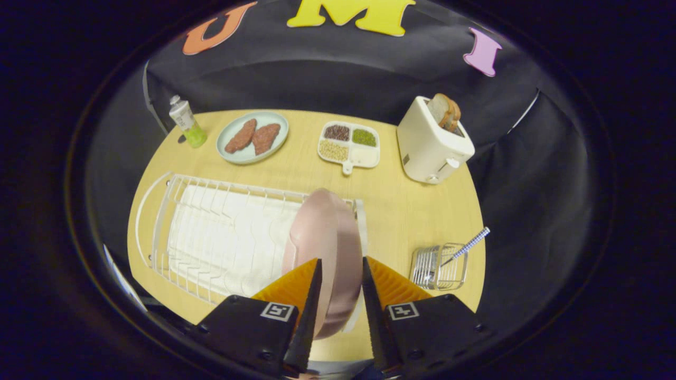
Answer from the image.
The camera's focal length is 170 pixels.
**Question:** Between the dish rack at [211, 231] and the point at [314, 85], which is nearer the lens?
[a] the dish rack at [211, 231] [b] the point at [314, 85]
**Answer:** [a]

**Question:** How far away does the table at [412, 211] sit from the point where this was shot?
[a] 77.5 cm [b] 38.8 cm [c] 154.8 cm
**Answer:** [b]

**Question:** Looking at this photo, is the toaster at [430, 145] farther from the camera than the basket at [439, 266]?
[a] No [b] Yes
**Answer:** [b]

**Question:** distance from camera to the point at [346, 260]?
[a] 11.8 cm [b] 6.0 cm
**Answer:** [a]

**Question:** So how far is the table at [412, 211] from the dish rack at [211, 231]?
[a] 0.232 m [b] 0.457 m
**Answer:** [b]

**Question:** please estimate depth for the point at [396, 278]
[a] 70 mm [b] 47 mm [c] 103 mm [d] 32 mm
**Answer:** [c]

